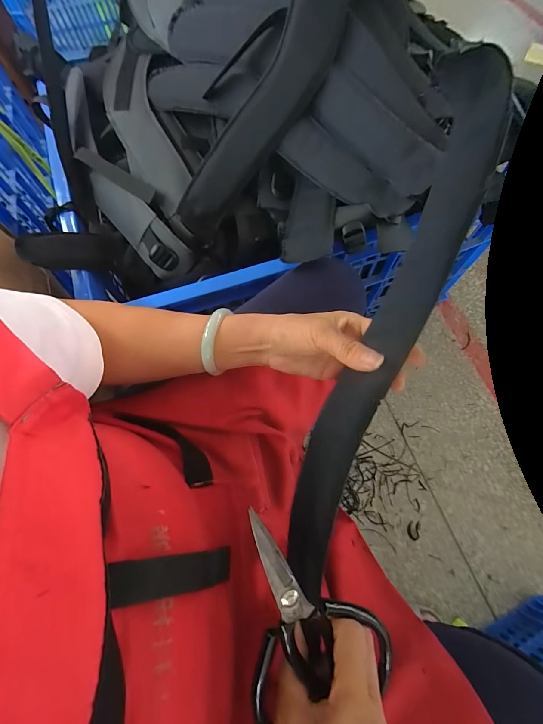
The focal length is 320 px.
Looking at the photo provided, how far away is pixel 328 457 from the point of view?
26.9 cm

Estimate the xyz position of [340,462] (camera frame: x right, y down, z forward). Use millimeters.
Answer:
(56, 82, 259)

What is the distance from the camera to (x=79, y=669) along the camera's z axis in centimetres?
14.1

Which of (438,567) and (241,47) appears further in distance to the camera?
(438,567)

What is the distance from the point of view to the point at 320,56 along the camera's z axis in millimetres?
424

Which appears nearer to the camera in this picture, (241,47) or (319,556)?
(319,556)

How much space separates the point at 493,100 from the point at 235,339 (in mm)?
251

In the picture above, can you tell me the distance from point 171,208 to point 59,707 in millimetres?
548

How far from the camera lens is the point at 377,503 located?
74.2 cm

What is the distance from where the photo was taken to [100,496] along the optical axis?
0.185m

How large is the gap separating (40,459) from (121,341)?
0.155 metres

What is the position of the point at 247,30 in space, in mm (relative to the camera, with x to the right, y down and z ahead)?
(-35, -479, 464)

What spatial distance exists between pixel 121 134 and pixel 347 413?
560mm

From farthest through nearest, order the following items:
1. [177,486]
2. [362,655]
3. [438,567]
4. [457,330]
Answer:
[457,330]
[438,567]
[177,486]
[362,655]

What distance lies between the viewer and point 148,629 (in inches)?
7.94

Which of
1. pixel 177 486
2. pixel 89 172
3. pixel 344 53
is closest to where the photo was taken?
pixel 177 486

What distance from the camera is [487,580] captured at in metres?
0.666

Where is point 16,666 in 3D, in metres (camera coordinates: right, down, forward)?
(-0.103, 0.123, 0.130)

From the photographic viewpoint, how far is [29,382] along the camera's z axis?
183mm

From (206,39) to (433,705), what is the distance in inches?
32.90

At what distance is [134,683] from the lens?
185 mm

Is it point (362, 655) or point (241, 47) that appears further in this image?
point (241, 47)

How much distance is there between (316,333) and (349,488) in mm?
592
